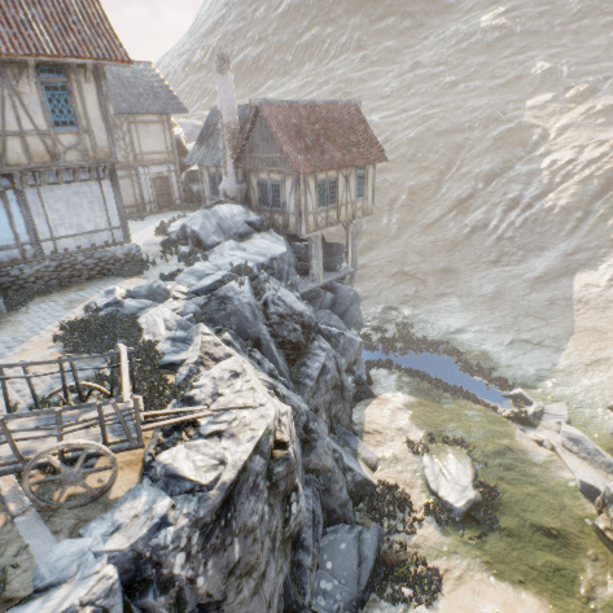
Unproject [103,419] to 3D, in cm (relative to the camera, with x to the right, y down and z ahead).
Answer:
(-289, 161, 590)

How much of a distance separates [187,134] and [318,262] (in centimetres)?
3573

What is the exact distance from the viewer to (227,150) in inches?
858

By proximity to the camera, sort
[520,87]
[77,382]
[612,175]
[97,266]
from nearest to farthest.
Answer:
[77,382]
[97,266]
[612,175]
[520,87]

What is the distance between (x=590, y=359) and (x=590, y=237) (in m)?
14.8

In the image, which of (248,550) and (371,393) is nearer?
(248,550)

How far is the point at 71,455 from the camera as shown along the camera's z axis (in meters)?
6.06

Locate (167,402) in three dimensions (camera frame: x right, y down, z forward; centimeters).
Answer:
(-281, 196, 842)

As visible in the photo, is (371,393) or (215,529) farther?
(371,393)

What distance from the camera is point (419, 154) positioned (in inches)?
2090

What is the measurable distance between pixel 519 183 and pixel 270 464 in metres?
45.1

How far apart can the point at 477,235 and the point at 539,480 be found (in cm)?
2772

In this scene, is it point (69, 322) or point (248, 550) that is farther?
point (69, 322)

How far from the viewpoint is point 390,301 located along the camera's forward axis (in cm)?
3533

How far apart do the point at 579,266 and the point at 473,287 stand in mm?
8231

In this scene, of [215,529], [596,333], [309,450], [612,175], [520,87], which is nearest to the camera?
[215,529]

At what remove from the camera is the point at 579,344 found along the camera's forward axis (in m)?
26.6

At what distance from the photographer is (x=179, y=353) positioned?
398 inches

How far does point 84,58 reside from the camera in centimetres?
1332

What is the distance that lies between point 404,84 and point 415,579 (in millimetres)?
77827

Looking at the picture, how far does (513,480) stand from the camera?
16.5 meters

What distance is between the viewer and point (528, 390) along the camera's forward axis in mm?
23843

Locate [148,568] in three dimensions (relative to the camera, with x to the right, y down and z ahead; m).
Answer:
(-2.10, 3.48, 5.42)
